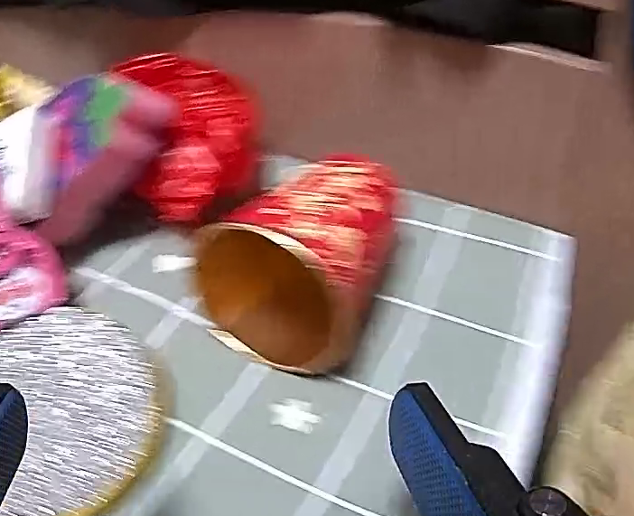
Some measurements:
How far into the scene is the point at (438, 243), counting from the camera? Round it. 27 cm
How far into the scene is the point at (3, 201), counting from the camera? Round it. 22 cm
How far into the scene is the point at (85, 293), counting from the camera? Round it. 25 cm
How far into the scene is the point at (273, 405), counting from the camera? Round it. 21 cm
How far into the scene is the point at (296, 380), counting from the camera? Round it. 22 cm
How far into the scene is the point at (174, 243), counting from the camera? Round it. 28 cm
